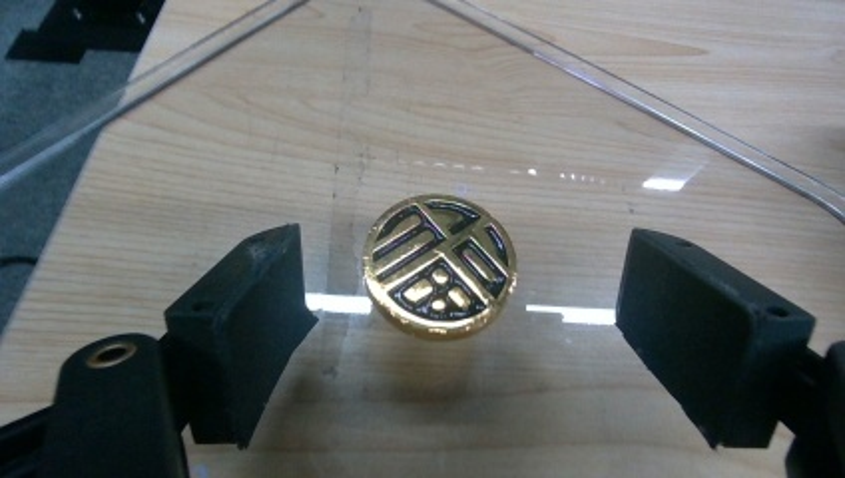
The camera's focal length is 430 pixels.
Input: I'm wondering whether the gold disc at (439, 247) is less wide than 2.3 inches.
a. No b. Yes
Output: b
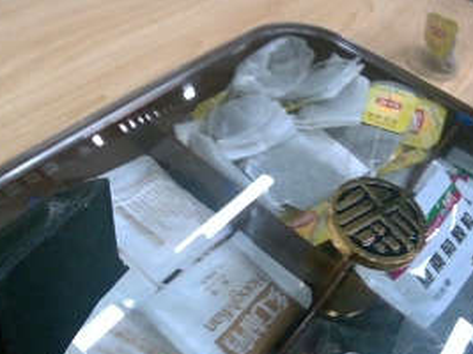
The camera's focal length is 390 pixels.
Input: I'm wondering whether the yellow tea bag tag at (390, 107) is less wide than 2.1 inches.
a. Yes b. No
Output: a
